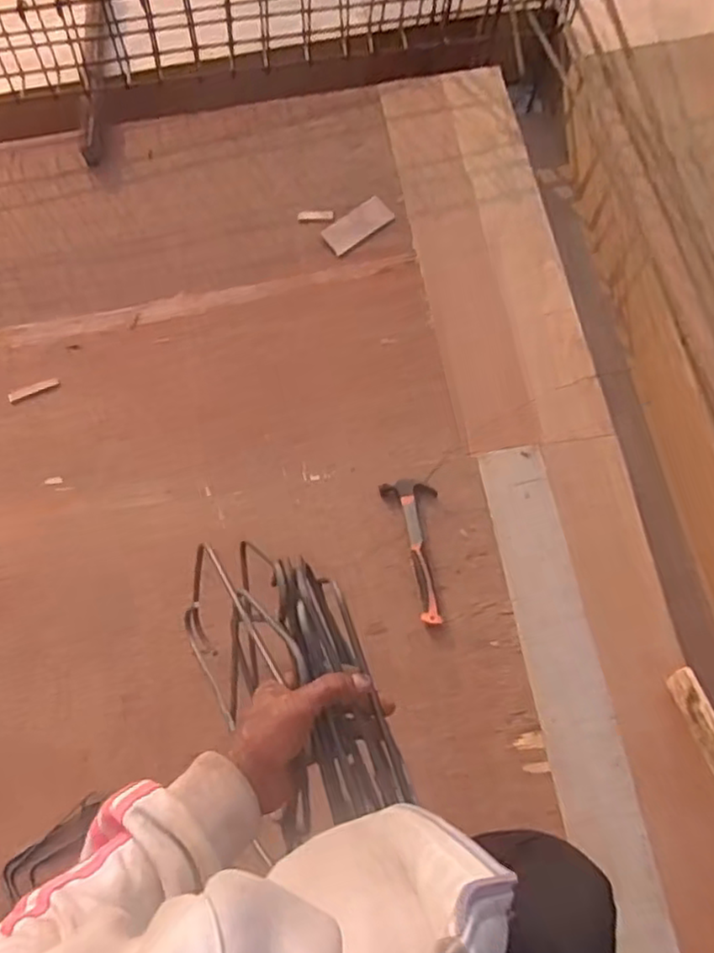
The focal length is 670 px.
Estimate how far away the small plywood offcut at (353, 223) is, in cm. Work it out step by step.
Endpoints: (327, 247), (386, 204)
Physical size ≈ 18.6 cm
Size in pixels = √((386 - 327)² + (247 - 204)²) = 73 px
Distance = focal length × physical size / size in pixels = 670 × 18.6 / 73 = 170.7 cm
